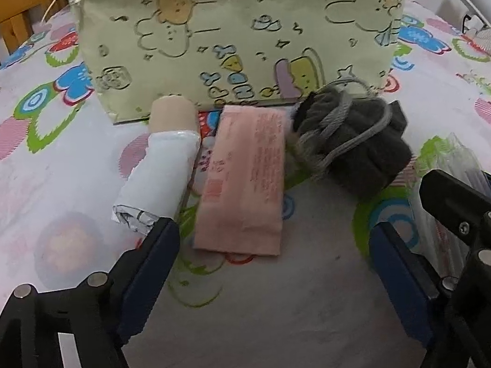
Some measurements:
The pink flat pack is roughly 3.8cm across.
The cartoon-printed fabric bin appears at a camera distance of 14.3cm.
